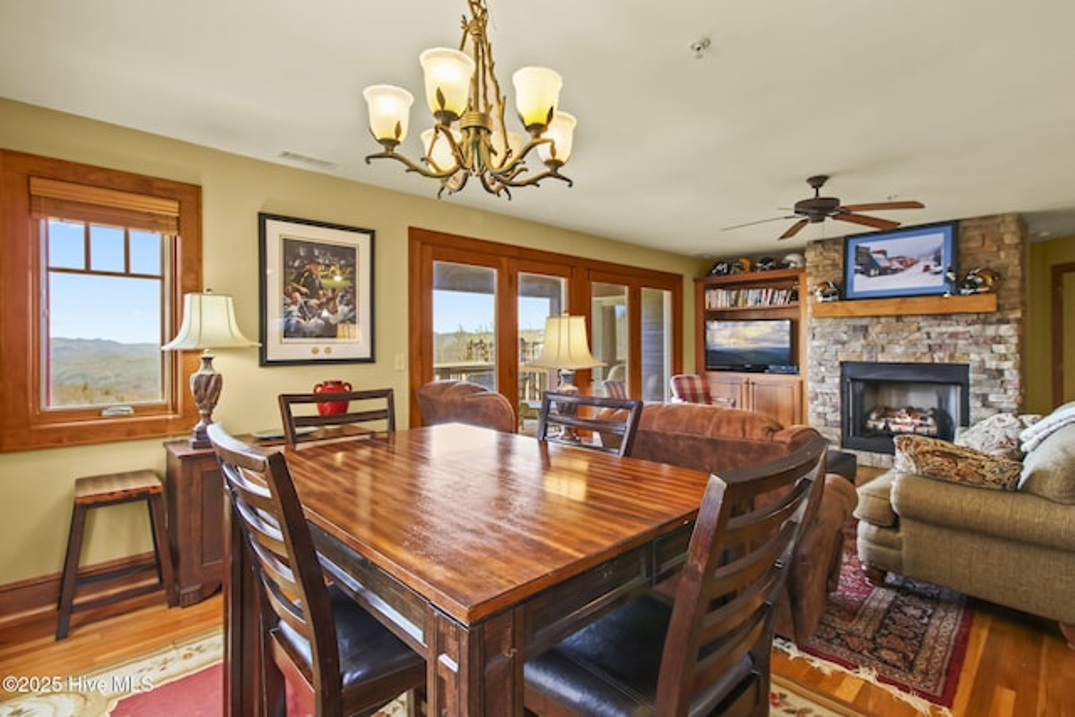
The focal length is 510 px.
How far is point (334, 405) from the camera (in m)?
3.090
